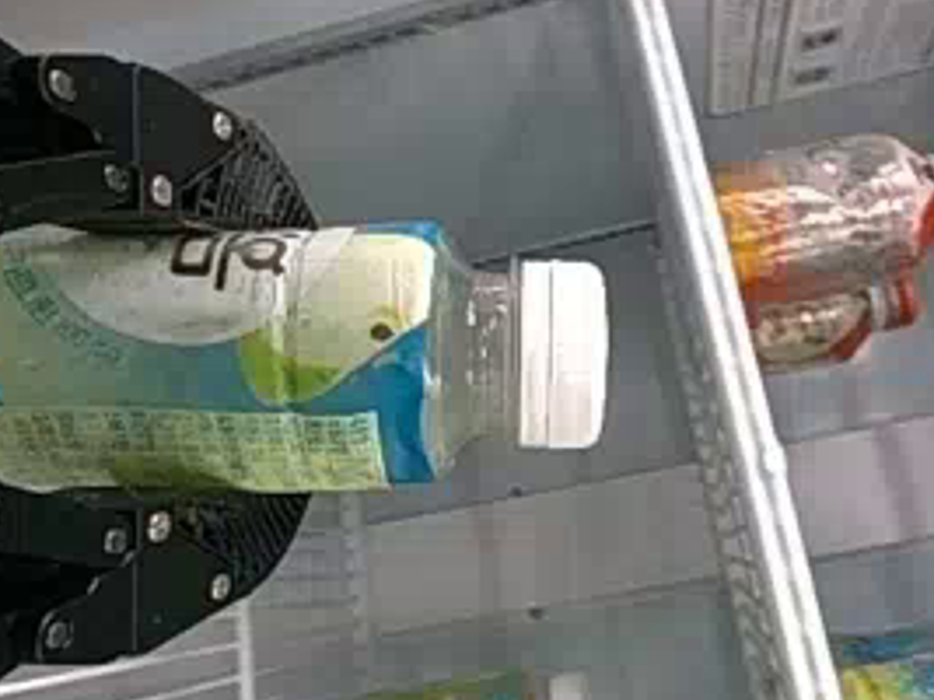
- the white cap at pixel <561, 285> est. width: 18 millimetres
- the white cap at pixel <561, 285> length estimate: 39 millimetres
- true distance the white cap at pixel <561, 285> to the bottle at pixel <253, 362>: 62 millimetres
